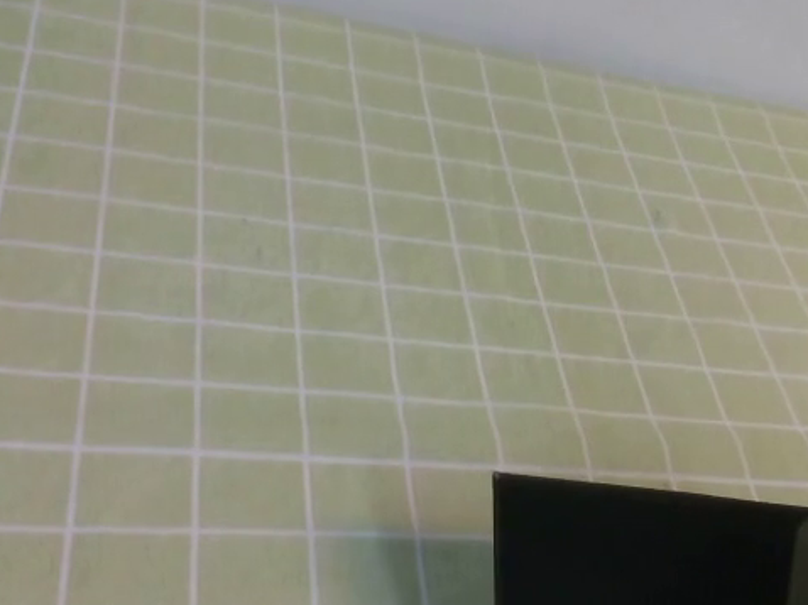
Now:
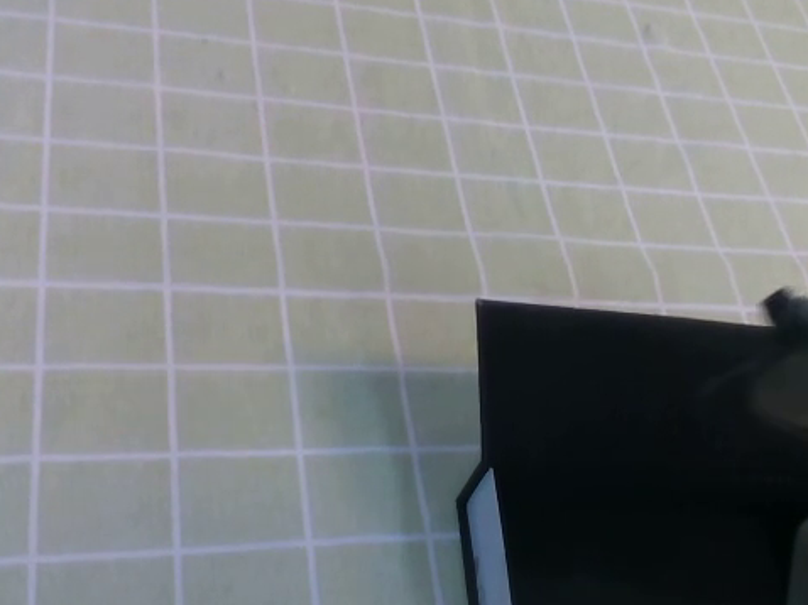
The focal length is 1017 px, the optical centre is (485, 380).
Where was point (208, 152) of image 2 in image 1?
[243, 324]
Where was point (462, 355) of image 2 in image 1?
[476, 523]
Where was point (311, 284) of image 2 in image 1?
[334, 451]
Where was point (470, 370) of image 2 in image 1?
[485, 539]
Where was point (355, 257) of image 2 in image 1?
[377, 425]
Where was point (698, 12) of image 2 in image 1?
[706, 199]
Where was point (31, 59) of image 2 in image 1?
[83, 236]
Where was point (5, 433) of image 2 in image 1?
[33, 595]
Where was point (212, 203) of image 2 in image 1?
[243, 372]
